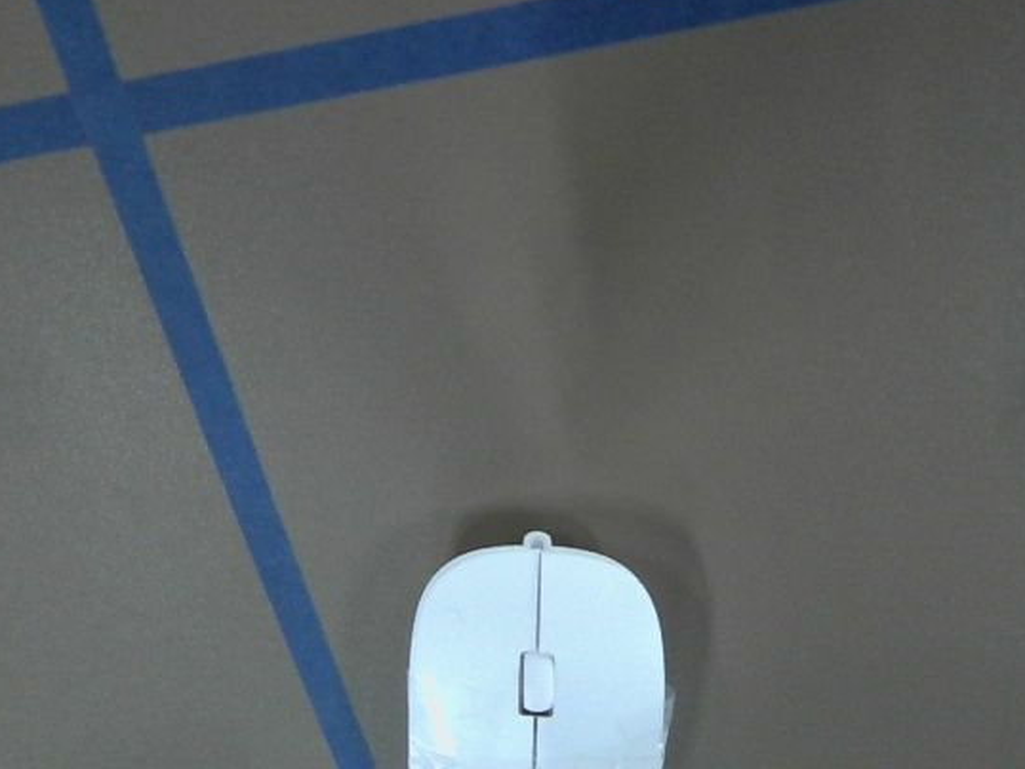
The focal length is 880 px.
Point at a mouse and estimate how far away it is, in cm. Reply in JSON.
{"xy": [538, 636], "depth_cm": 19.0}
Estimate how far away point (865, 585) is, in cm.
20.7
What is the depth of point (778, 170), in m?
0.167
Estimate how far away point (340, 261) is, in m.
0.176
